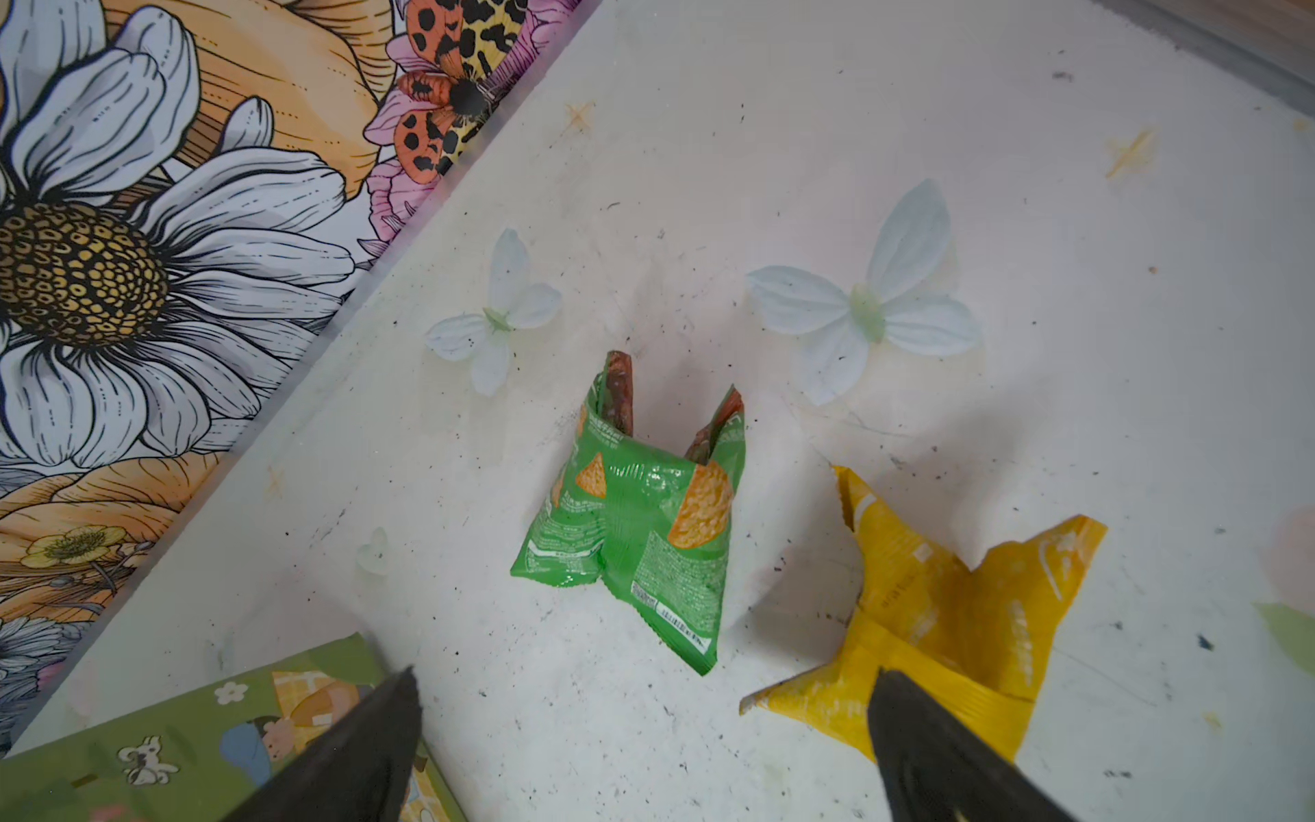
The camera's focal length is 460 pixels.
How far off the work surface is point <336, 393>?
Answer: 0 millimeters
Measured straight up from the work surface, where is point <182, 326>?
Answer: 70 millimeters
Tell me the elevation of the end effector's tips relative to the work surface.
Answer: 164 millimeters
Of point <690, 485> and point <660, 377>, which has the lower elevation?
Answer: point <660, 377>
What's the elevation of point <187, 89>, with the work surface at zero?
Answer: 131 millimeters
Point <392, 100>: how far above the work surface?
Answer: 46 millimeters
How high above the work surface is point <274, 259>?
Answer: 47 millimeters
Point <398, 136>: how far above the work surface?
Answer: 29 millimeters
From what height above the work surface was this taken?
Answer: 257 millimeters
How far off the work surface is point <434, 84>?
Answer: 30 millimeters
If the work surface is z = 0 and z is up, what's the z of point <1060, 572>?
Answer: 67 millimeters
